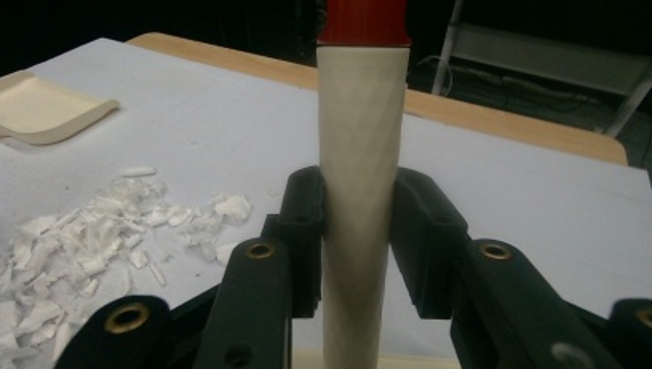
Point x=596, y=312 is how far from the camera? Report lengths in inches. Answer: about 9.7 in
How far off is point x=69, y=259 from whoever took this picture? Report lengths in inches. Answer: about 10.6 in
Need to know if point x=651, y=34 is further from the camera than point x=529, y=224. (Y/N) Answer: Y
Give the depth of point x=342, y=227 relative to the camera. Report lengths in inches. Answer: about 3.8 in
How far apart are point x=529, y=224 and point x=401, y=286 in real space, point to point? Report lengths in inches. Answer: about 5.4 in
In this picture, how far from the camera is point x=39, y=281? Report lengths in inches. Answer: about 10.0 in
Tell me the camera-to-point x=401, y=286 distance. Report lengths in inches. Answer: about 10.3 in
